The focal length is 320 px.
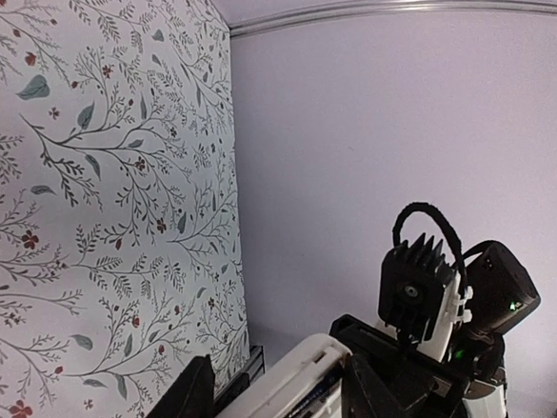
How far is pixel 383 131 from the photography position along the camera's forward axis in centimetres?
62.9

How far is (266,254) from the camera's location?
664 mm

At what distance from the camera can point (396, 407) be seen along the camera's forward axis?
0.064 m

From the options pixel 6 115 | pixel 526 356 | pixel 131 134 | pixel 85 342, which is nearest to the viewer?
pixel 6 115

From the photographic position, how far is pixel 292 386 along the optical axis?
81 mm

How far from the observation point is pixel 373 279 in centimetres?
61.4

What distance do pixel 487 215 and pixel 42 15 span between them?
75.0 cm

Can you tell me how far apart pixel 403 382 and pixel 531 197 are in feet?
2.048

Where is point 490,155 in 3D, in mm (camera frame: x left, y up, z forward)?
(-444, 110, 573)

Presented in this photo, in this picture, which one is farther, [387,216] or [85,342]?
[387,216]

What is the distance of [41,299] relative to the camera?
185 mm

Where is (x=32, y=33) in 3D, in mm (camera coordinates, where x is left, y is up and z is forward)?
(193, 137, 178)

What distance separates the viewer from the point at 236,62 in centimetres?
71.6

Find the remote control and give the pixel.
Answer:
[288,387]

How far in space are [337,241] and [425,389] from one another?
49.1 cm

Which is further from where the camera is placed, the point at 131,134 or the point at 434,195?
the point at 434,195

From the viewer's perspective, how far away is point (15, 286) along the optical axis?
16.5 centimetres

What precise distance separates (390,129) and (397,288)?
546 millimetres
